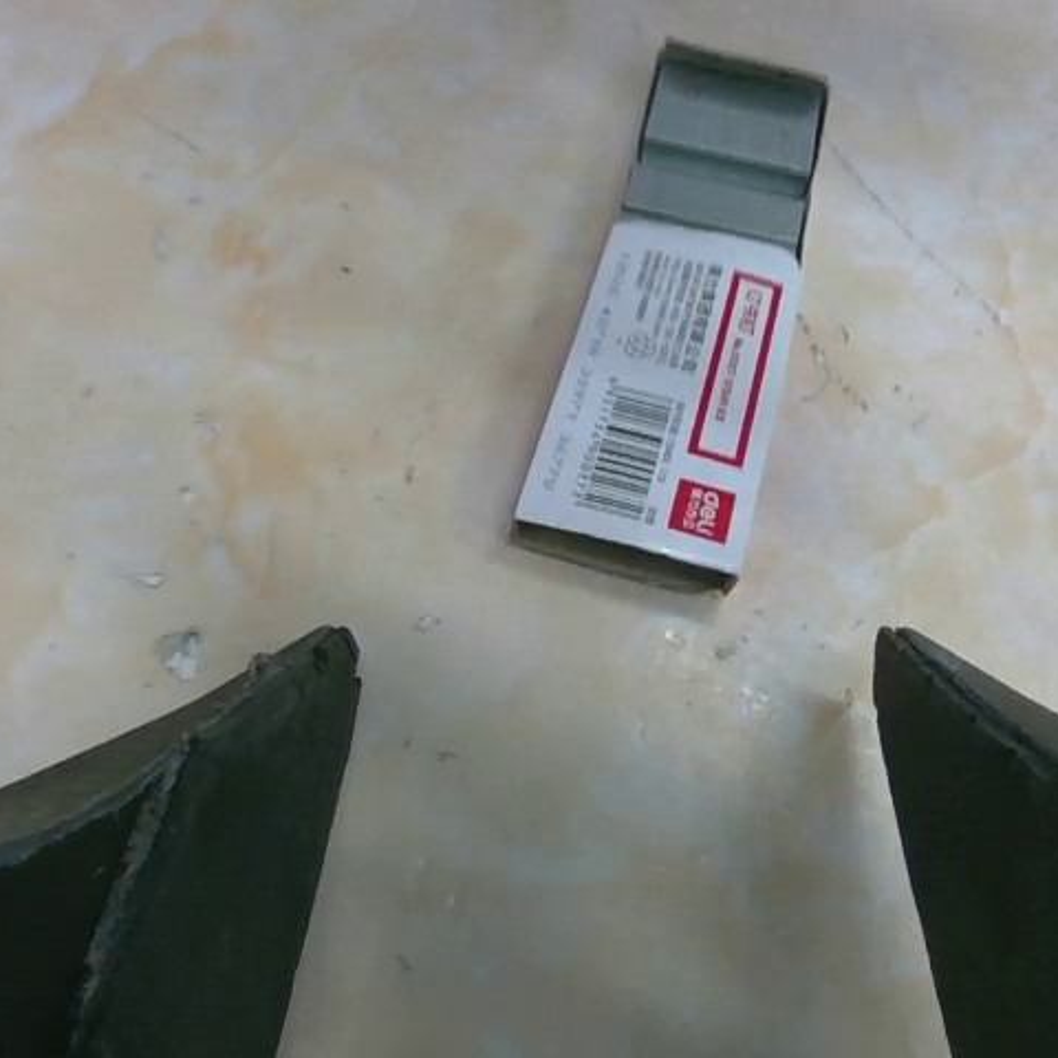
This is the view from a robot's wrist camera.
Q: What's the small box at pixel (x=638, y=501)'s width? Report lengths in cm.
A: Close to 4 cm.
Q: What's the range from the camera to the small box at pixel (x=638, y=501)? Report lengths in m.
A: Looks like 0.16 m.
